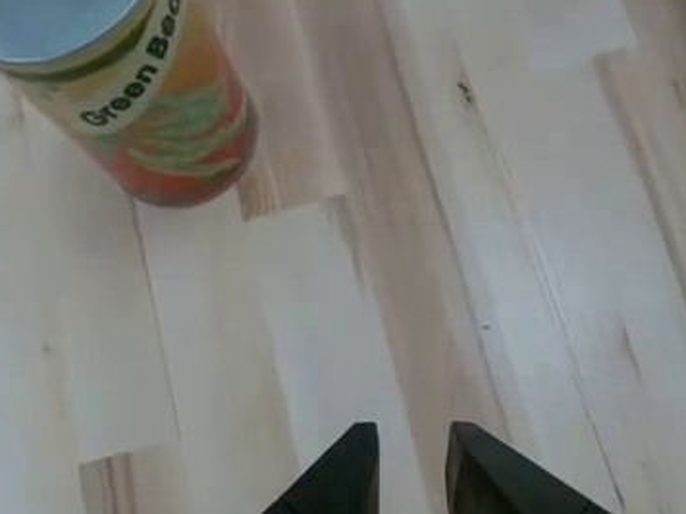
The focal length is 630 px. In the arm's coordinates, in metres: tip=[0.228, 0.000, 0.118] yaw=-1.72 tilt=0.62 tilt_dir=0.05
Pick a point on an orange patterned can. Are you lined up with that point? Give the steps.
Orange patterned can: pixel (114, 60)
Going straight down, the gripper lands at: (434, 480)
Gap right in the image ≈ -0.083 m
Gap up in the image ≈ 0.111 m
Image right, in the arm's axes = (cos(yaw), sin(yaw)) = (cos(-1.72), sin(-1.72)) = (-0.149, -0.989)
Image up, in the arm's axes = (-sin(yaw), cos(yaw)) = (0.989, -0.149)
Move = gap right × image right + gap up × image up = -0.083 × (-0.149, -0.989) + 0.111 × (0.989, -0.149) = (0.122, 0.066) m
Goal = tip + move = (0.228, 0.000) + (0.122, 0.066) = (0.350, 0.066) m
Length of the move = √(0.122² + 0.066²) = 0.139 m
Lined up (within 0.02 m)? 0.139 ≥ 0.02, so no
